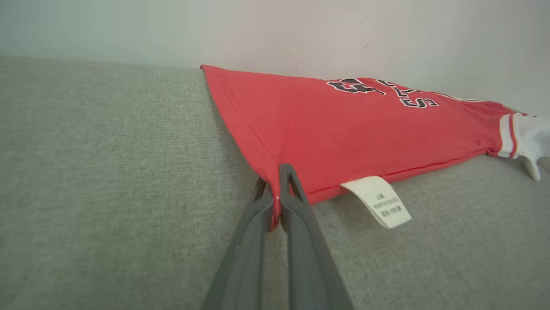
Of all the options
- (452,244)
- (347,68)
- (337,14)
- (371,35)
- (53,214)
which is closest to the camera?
(53,214)

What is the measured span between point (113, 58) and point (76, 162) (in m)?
0.251

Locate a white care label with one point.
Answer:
[380, 201]

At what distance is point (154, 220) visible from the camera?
89mm

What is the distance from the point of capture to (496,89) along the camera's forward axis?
1.752ft

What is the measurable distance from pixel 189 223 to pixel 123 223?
0.084ft

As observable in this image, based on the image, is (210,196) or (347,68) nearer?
(210,196)

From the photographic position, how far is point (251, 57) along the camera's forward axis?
0.324m

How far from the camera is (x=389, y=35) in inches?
13.79

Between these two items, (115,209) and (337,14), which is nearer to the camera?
(115,209)

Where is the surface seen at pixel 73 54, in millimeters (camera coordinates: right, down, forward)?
(-257, -123, 259)

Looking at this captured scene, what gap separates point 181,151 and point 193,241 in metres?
0.050

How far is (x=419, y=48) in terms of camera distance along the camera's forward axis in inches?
15.07

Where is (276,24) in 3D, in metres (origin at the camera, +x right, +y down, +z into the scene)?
(0.007, -0.178, 0.296)

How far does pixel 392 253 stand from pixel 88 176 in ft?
0.496

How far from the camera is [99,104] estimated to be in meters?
0.129

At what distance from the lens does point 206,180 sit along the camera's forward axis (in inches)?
4.23

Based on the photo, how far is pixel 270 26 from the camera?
29.7 cm
